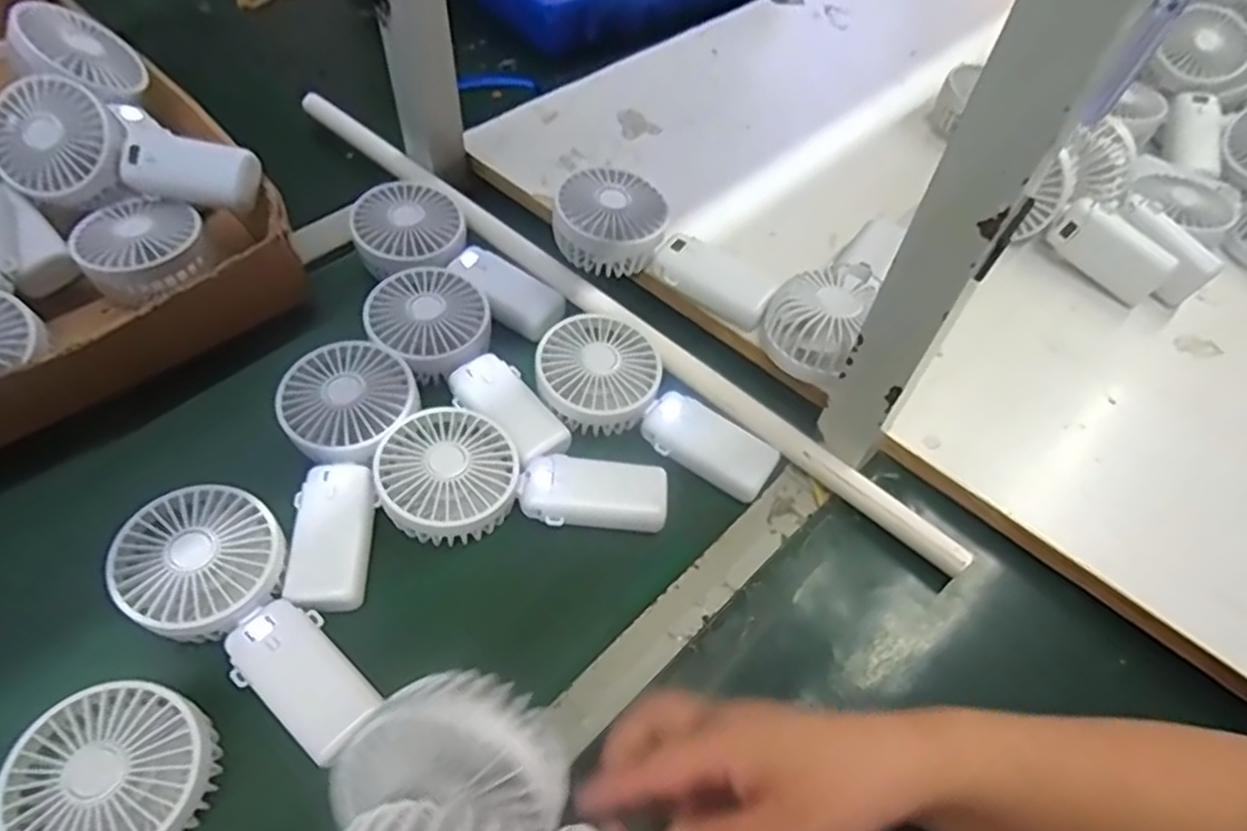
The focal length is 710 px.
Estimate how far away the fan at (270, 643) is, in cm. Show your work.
Opposite edges: (133, 515), (379, 705)
Physical size ≈ 17.6 cm
Size in the image = sqrt((379 - 133)^2 + (705 - 515)^2) = 311 px
Distance from the camera = focal length * physical size / size in the image = 710 * 17.6 / 311 = 40.2 cm
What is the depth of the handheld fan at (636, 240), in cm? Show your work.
Opposite edges: (552, 203), (776, 286)
Physical size ≈ 18.4 cm
Size in the image = sqrt((776 - 552)^2 + (286 - 203)^2) = 239 px
Distance from the camera = focal length * physical size / size in the image = 710 * 18.4 / 239 = 54.7 cm
